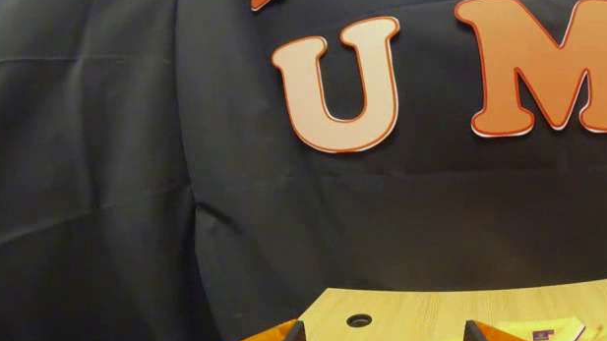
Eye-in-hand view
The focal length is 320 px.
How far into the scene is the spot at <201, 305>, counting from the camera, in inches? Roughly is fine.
29 in, roughly.
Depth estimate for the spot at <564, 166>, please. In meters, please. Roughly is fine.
0.45 m or so.
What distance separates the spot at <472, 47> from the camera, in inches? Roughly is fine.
Maybe 19 in.
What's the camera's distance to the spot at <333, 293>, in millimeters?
The depth is 722 mm.
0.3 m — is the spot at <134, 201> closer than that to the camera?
no
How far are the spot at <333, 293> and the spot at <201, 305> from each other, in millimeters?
I get 353 mm.
